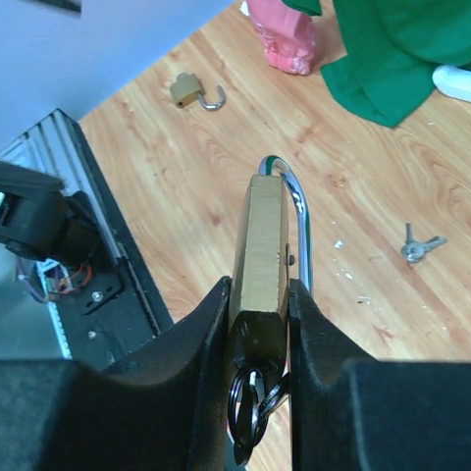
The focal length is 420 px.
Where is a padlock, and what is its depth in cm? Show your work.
Position in the image: (184, 90)
Edge pixels: (171, 96), (199, 80)
Size in pixels = √((199 − 171)² + (96 − 80)²) = 32 px
Real size ≈ 5.0 cm
Distance = focal length × real size / size in pixels = 420 × 5.0 / 32 = 65.6 cm
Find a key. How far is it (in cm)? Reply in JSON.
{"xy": [415, 249], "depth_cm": 47.0}
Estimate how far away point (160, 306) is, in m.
0.554
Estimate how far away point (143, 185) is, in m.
0.635
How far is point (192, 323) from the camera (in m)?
0.100
